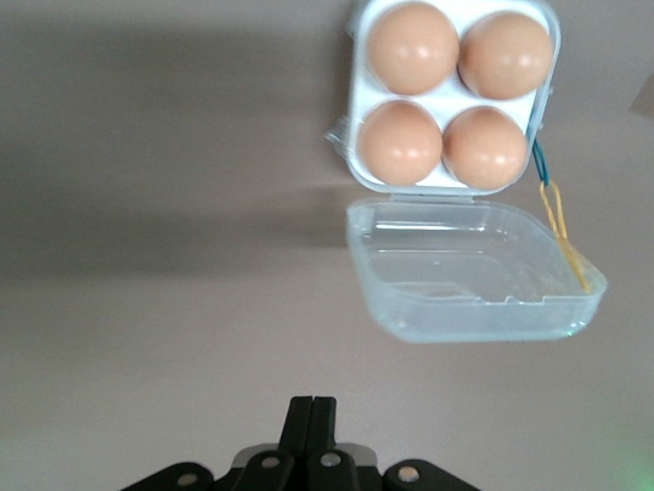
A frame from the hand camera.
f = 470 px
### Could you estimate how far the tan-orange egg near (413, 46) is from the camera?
8 in

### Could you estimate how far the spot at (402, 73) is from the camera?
8 in

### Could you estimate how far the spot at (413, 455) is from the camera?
17 in

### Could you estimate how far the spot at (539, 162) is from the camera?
12 in

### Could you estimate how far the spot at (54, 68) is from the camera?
10 in

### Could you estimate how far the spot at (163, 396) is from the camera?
14 in

